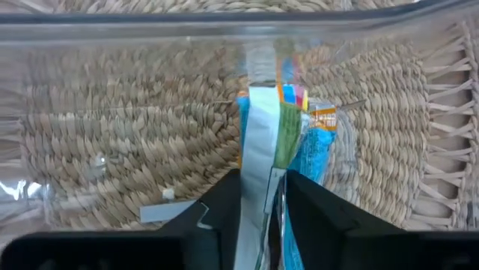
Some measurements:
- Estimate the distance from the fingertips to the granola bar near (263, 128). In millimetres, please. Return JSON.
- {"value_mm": 25}
